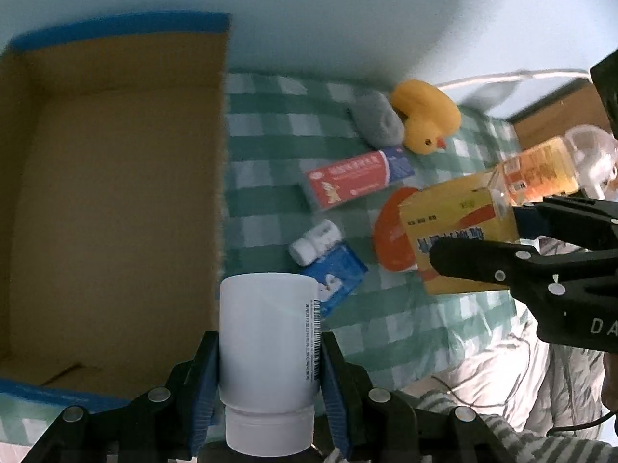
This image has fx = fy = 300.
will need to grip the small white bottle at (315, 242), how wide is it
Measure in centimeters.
around 2.6 centimeters
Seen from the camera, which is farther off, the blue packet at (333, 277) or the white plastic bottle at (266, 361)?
the blue packet
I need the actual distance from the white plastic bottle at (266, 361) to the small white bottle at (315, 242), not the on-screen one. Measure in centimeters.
around 17.8 centimeters
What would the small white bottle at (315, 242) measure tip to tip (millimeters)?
around 50 millimeters
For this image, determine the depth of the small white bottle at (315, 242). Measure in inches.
around 10.3 inches
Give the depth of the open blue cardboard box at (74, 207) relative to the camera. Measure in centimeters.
around 23.3 centimeters
